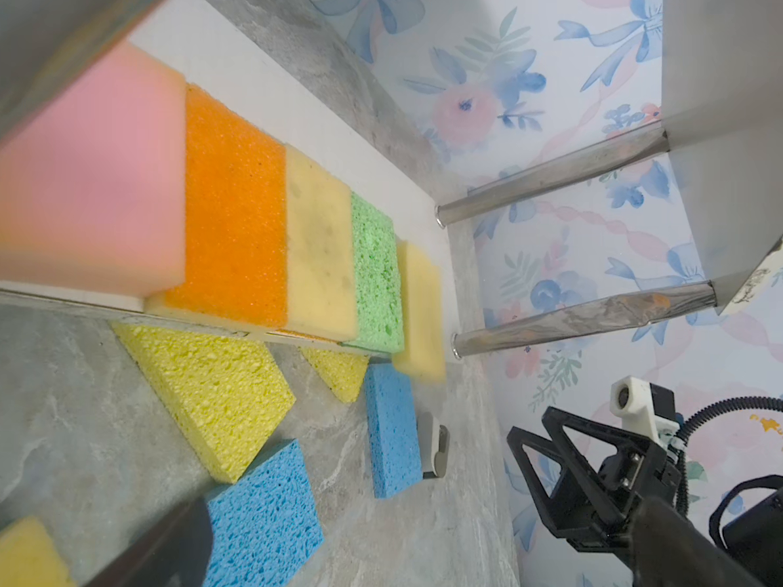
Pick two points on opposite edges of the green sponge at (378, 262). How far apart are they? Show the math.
Actual size ≈ 11.3 cm
Edge pixels: (375, 350), (380, 211)
Size in the image = sqrt((380 - 375)^2 + (350 - 211)^2) = 139 px
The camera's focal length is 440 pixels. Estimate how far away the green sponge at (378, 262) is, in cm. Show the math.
Distance = focal length * actual size / size in the image = 440 * 11.3 / 139 = 35.8 cm
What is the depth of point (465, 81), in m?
0.70
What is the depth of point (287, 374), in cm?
35.9
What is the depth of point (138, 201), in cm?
17.9
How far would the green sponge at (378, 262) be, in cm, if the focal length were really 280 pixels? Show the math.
Distance = focal length * actual size / size in the image = 280 * 11.3 / 139 = 22.8 cm
